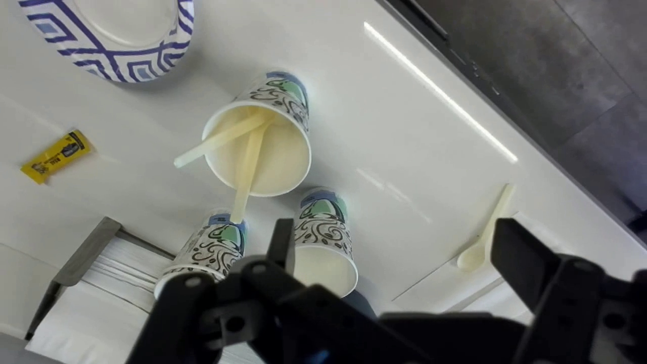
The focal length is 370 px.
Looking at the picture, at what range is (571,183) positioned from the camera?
1.392 feet

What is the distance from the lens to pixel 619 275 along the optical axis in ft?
1.648

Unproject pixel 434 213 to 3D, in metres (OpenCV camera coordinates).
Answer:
(0.136, 0.037, 0.464)

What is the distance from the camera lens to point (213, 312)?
0.106 m

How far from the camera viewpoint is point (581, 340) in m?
0.079

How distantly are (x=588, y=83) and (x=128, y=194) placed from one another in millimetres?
1388

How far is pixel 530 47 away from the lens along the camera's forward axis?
1171 millimetres

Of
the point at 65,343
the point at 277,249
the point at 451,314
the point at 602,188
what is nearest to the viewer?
the point at 451,314

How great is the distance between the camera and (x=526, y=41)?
1.160 meters

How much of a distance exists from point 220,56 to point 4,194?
37.2 cm

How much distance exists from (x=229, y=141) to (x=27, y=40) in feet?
0.802

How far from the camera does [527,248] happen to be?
0.133 metres

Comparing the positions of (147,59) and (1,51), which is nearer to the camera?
(147,59)

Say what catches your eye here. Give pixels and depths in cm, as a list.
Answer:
- loose white spoon (482, 242): 47.5 cm
- patterned paper plate (142, 66): 34.4 cm
- empty-looking cup (326, 270): 37.9 cm

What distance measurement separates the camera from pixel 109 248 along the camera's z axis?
1.602 ft

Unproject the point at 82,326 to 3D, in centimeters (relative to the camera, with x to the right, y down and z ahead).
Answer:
(-32.4, 19.0, 49.4)

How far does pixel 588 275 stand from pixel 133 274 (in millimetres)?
510

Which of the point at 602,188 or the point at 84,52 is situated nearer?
the point at 84,52
